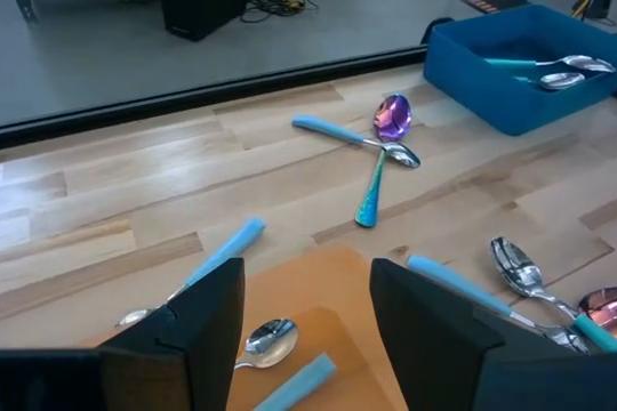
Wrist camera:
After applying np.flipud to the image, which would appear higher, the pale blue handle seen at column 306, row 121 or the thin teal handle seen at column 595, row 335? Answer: The thin teal handle.
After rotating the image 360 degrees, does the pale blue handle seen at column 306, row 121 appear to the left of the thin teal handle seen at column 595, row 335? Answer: Yes.
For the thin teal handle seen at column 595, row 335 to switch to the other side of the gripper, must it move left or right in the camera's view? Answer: Left.
